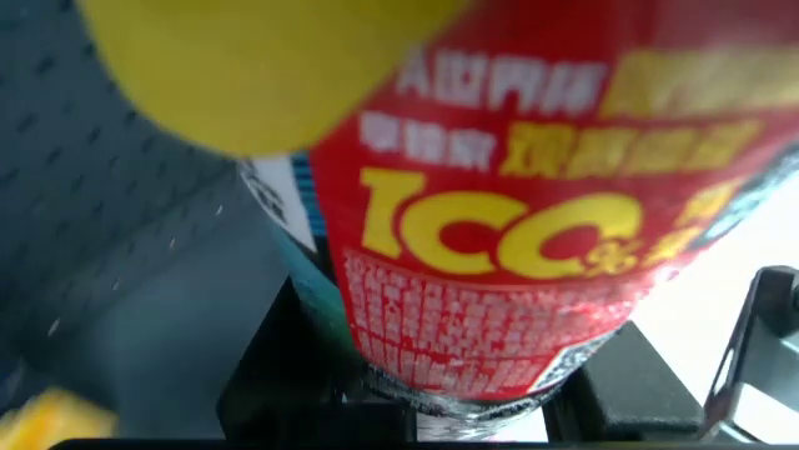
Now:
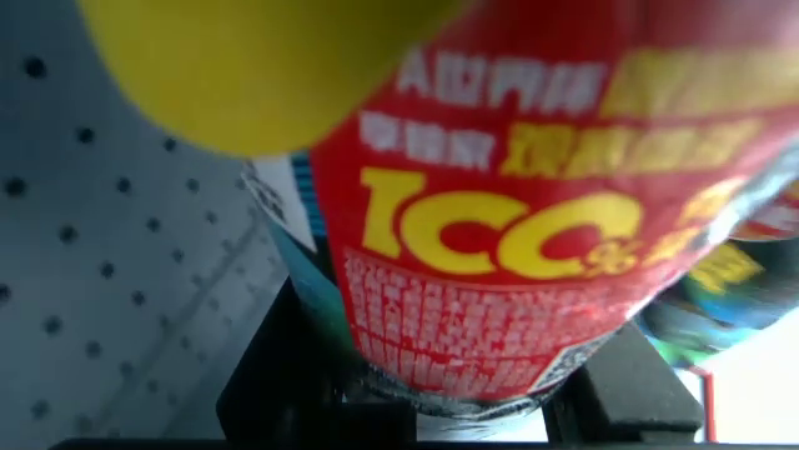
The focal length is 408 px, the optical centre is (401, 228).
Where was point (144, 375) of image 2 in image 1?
[181, 200]
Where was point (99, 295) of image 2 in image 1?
[171, 137]
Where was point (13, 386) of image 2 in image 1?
[124, 163]
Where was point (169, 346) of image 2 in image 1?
[199, 190]
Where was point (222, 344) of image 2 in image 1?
[232, 209]
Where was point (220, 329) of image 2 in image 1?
[232, 198]
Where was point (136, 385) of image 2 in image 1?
[176, 203]
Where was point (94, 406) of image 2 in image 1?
[153, 200]
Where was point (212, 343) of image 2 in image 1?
[226, 205]
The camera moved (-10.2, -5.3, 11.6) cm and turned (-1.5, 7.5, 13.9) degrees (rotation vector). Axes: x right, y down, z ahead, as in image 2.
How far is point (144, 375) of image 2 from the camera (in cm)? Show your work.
Same point in image 1: (181, 200)
Lens distortion: small
Without the rotation = (181, 200) rotated by (1.5, -7.5, -13.9) degrees = (105, 252)
Shift in y = 252 - 375 = -123 px
Pixels from centre = 252 - 228 = 24 px
Depth = (focal length * move down - pixels from centre * move ahead) / shift = (408 * (-5.3) - 24 * 11.6) / (-123) = (-2162.4 - 278.4) / (-123) = -2440.8 / (-123) = 19.8 cm
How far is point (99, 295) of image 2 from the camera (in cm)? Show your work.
Same point in image 1: (171, 137)
Lens distortion: small
Without the rotation = (171, 137) rotated by (1.5, -7.5, -13.9) degrees = (75, 187)
Shift in y = 187 - 295 = -108 px
Pixels from centre = 187 - 228 = -41 px
Depth = (focal length * move down - pixels from centre * move ahead) / shift = (408 * (-5.3) - (-41) * 11.6) / (-108) = (-2162.4 - (-475.6)) / (-108) = -1686.8 / (-108) = 15.6 cm
